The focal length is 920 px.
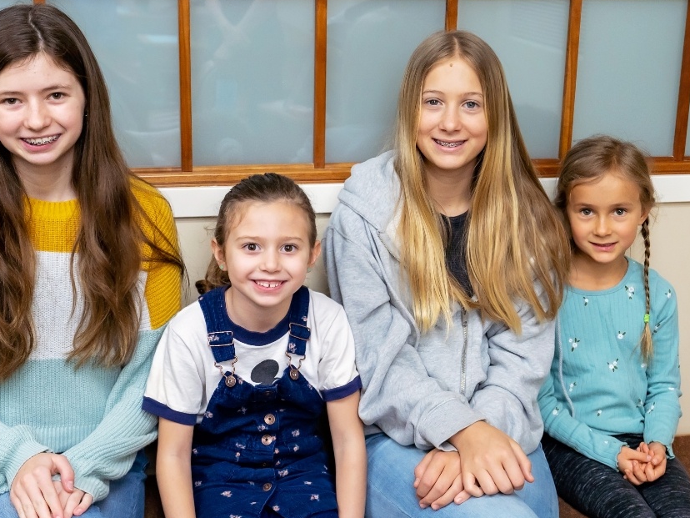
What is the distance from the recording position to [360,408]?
1743mm

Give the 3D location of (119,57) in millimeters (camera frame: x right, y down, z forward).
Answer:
(-460, -412, 1854)

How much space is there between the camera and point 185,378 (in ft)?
5.34

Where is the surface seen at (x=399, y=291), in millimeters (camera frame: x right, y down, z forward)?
(105, 63, 1802)

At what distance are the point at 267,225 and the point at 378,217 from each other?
0.30 meters

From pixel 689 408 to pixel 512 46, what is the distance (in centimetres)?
99

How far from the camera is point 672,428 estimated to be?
193 centimetres

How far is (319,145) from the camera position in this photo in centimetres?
200

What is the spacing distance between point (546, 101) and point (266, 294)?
3.00ft

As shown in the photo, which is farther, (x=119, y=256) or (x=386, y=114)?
(x=386, y=114)

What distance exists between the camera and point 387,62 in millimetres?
2014

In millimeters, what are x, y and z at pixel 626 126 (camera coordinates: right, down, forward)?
(654, -309, 2207)

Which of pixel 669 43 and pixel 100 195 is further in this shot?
pixel 669 43

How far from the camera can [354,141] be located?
6.73 feet

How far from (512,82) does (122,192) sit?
932 mm

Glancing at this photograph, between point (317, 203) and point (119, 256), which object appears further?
point (317, 203)

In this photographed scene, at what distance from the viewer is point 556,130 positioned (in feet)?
7.08

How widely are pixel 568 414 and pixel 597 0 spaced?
0.92m

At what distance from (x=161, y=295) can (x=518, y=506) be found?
0.75 m

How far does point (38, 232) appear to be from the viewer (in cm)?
165

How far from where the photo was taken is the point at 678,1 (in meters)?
2.15
